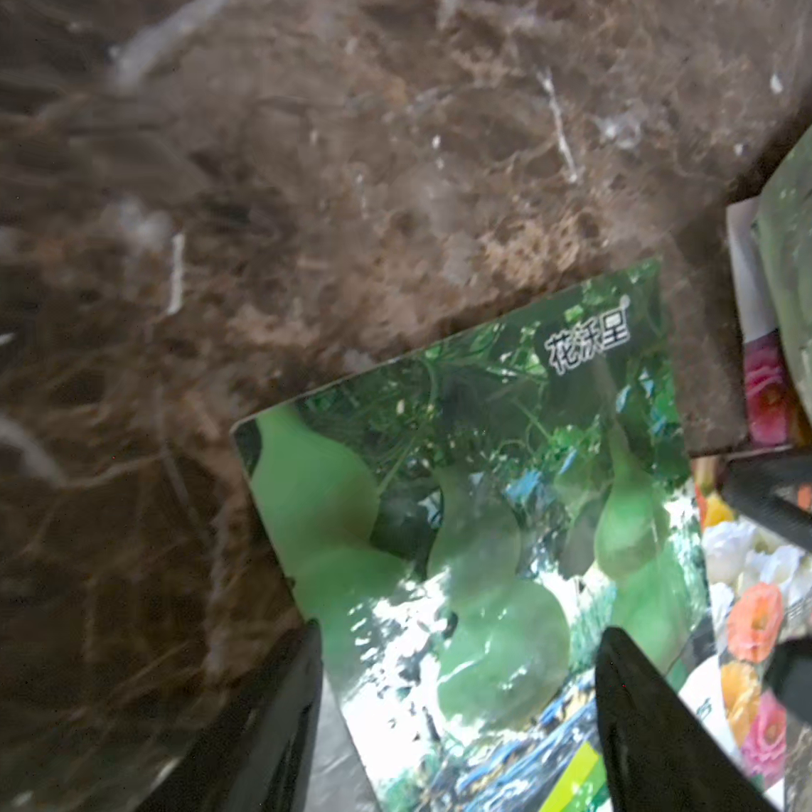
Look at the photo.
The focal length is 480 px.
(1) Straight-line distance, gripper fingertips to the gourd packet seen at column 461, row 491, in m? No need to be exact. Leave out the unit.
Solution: 0.03
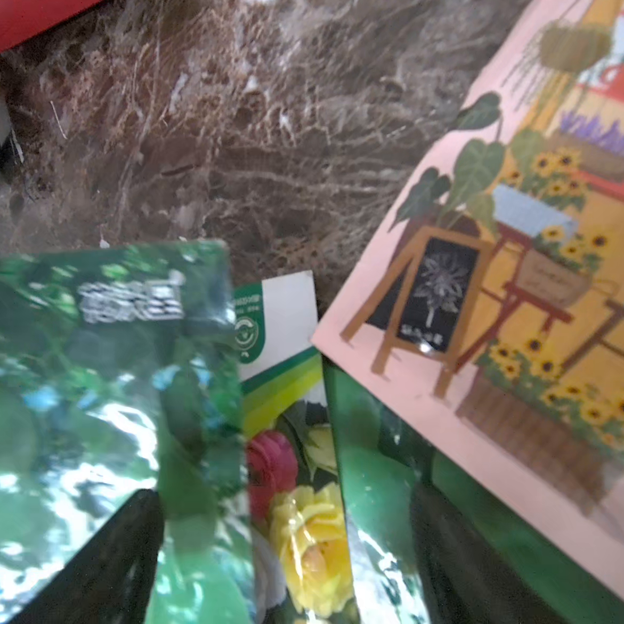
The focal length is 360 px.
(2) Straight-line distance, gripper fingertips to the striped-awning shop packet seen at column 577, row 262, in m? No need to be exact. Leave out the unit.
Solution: 0.09
